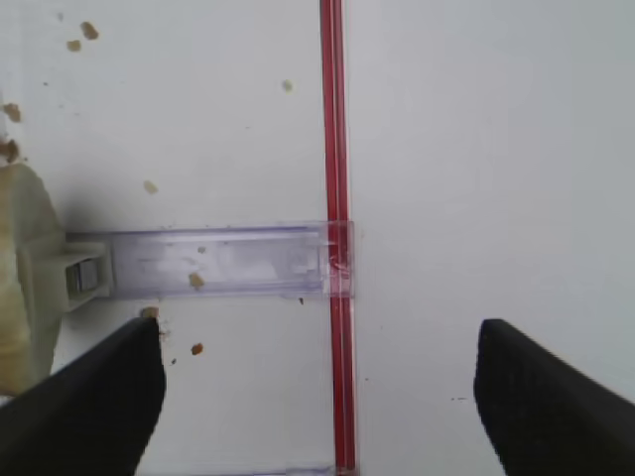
**Question:** What is the Euclidean distance between the spot at pixel (384, 227) and the spot at pixel (126, 437), in cm? Roughly is fine. Use a full sentence.
**Answer:** Between the spot at pixel (384, 227) and the spot at pixel (126, 437), the distance is 16 centimetres.

**Question:** Measure the spot at pixel (439, 60) to the spot at pixel (363, 150), straight line. Give it in cm. Roughly is fine. Use a full sentence.
**Answer:** The actual distance between the spot at pixel (439, 60) and the spot at pixel (363, 150) is close to 5 centimetres.

**Question:** Checking: how far is the spot at pixel (165, 297) from my camera right now, in cm? Roughly is fine. Use a full sentence.
**Answer:** From the look of it, the spot at pixel (165, 297) is 24 centimetres from the camera.

**Question:** Okay, how far behind the spot at pixel (126, 437) does the spot at pixel (439, 60) sit, in cm? Roughly is fine. Use a full sentence.
**Answer:** Relative to the spot at pixel (126, 437), the spot at pixel (439, 60) is further back by 13 centimetres.

**Question:** What depth does the camera see the spot at pixel (456, 148) at, in cm? Roughly is fine. Use a full sentence.
**Answer:** Relative to the camera, the spot at pixel (456, 148) sits at a depth of 23 centimetres.

**Question:** distance camera the spot at pixel (384, 227)
Give it in cm. Roughly is fine. Use a full sentence.
**Answer:** From the look of it, the spot at pixel (384, 227) is 24 centimetres from the camera.

**Question:** What's the camera depth reading for the spot at pixel (363, 150), in cm? Roughly is fine. Use a full sentence.
**Answer:** The distance between the lens and the spot at pixel (363, 150) is 23 centimetres.

